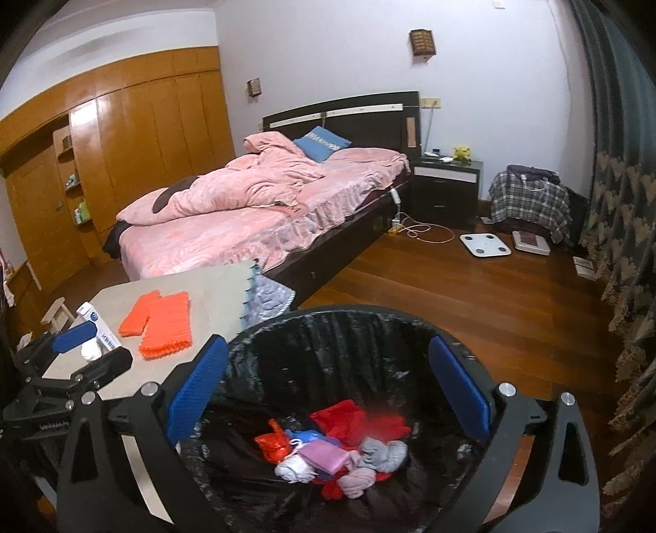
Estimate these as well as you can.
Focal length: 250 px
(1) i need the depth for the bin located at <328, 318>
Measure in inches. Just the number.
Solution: 14.1
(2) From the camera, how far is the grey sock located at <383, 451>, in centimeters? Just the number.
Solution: 25.6
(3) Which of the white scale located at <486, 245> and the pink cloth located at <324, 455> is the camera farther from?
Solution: white scale
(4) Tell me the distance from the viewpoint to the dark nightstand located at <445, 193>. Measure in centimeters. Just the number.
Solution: 156.6
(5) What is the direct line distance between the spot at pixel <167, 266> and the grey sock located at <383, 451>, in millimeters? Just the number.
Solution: 816
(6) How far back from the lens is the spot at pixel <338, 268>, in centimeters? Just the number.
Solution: 135.8
